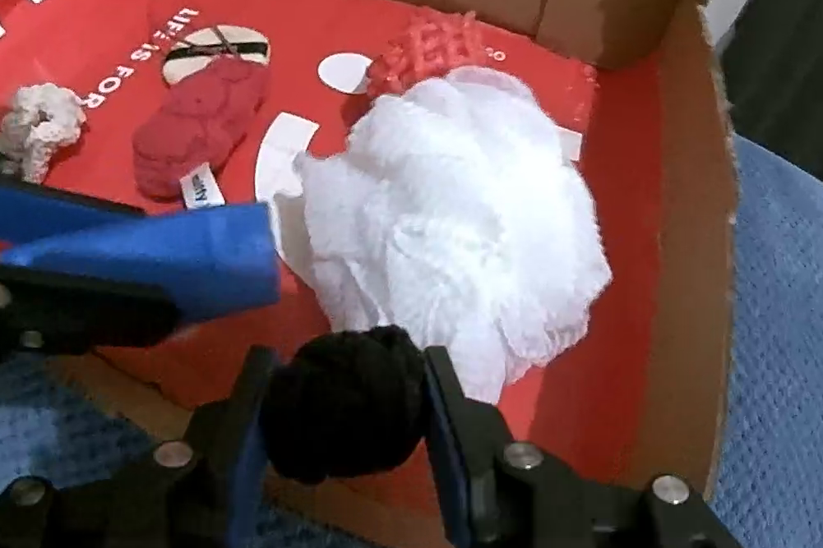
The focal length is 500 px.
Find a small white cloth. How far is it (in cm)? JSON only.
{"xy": [454, 225], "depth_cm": 12.2}
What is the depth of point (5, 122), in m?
0.187
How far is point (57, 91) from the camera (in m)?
0.198
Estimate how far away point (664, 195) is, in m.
0.166
